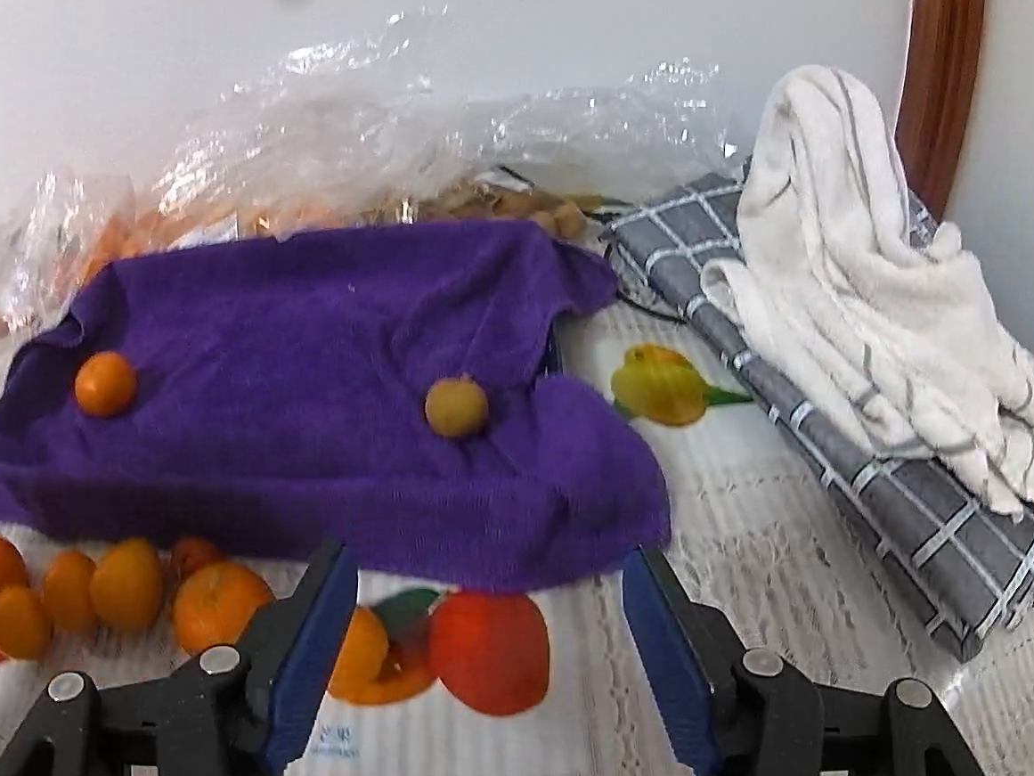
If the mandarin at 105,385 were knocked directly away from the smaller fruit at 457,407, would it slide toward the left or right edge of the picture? Left.
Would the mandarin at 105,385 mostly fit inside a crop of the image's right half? No.
